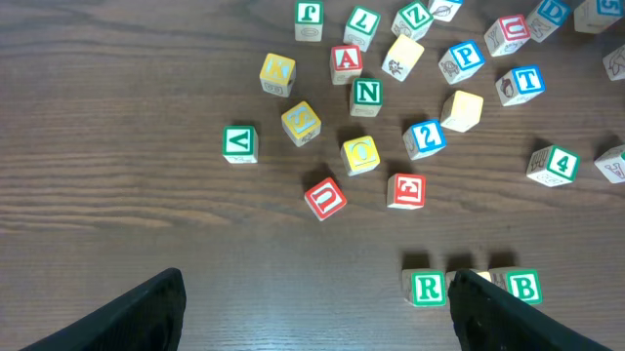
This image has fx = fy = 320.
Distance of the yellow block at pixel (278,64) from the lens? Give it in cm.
around 32.6 cm
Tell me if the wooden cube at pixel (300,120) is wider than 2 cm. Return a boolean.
true
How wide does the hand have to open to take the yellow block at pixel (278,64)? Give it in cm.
around 2.9 cm
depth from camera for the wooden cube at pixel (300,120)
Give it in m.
around 0.315 m
